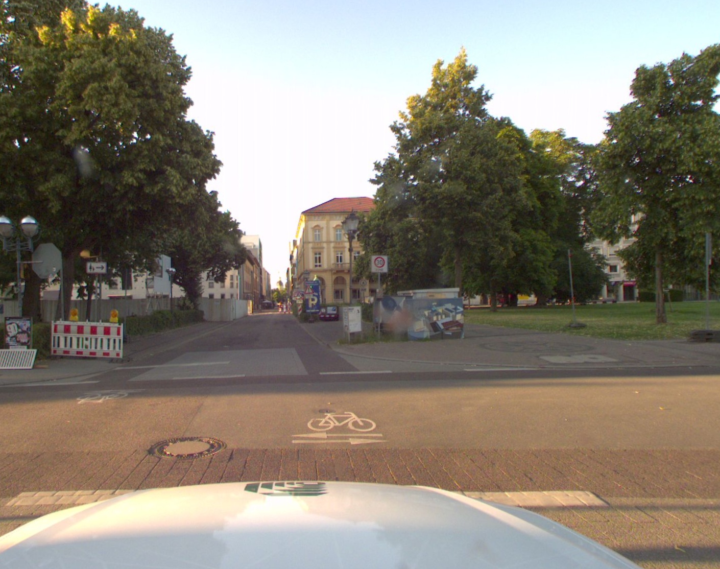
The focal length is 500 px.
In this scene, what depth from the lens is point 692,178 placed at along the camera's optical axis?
65.5 feet

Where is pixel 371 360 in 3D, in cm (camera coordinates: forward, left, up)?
(1227, -17, -185)

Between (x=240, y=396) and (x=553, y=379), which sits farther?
(x=553, y=379)

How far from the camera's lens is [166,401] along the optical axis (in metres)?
6.99

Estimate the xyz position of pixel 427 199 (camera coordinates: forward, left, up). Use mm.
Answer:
(28334, -3440, 4606)

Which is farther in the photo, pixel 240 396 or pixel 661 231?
pixel 661 231

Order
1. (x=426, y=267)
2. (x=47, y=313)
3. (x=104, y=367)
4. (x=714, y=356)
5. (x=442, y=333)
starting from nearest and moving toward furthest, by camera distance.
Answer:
(x=104, y=367) < (x=714, y=356) < (x=442, y=333) < (x=47, y=313) < (x=426, y=267)

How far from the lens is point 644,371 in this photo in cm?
1059

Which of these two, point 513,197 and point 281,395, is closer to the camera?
point 281,395

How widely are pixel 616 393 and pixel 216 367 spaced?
7.86 m

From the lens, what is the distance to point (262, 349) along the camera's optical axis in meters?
16.1

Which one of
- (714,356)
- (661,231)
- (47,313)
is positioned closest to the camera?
(714,356)

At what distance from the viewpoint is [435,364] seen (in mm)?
11508

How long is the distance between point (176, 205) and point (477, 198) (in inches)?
699

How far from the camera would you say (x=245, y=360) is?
12.6 meters

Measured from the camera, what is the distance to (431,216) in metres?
29.0

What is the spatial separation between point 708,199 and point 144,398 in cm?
1797

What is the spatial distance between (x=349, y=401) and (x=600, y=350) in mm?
9190

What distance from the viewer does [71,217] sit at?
16.8 m

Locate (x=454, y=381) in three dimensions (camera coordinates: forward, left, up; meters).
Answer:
(8.99, -1.55, -1.67)

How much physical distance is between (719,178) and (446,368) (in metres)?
12.3

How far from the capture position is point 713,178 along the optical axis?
57.6 feet

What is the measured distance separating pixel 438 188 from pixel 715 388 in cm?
2100
